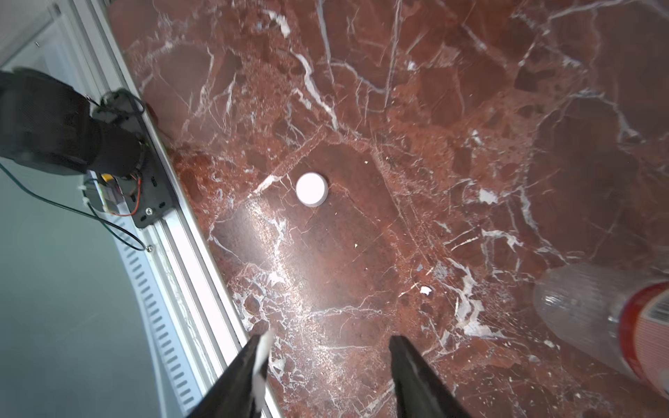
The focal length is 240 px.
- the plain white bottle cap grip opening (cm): 4
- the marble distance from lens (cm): 27
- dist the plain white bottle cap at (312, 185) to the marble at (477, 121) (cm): 21
